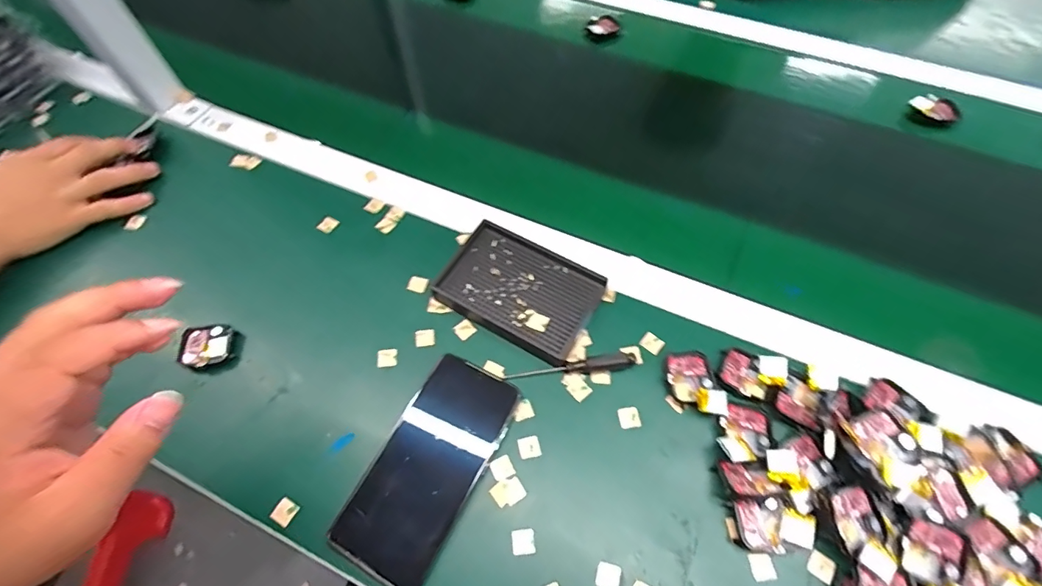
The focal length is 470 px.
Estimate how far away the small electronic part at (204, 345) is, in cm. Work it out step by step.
Edges: (179, 347), (236, 346)
Real span parallel to the image plane: about 5.0 cm
Span in the image = sqrt((236 - 179)^2 + (347 - 346)^2) = 57 px
Distance from the camera = focal length * real span / span in the image = 470 * 5.0 / 57 = 41.2 cm
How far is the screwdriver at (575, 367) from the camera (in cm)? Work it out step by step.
Edges: (506, 380), (635, 357)
Real span parallel to the image plane: about 11.1 cm
Span in the image = sqrt((635 - 506)^2 + (380 - 357)^2) = 131 px
Distance from the camera = focal length * real span / span in the image = 470 * 11.1 / 131 = 39.8 cm
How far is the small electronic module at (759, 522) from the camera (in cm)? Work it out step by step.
Edges: (770, 496), (770, 554)
Real span parallel to the image plane: about 4.1 cm
Span in the image = 554 - 496 = 58 px
Distance from the camera = focal length * real span / span in the image = 470 * 4.1 / 58 = 33.2 cm
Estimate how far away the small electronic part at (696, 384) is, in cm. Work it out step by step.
Edges: (683, 352), (721, 416)
Real span parallel to the image plane: about 6.1 cm
Span in the image = sqrt((721 - 683)^2 + (416 - 352)^2) = 74 px
Distance from the camera = focal length * real span / span in the image = 470 * 6.1 / 74 = 38.7 cm
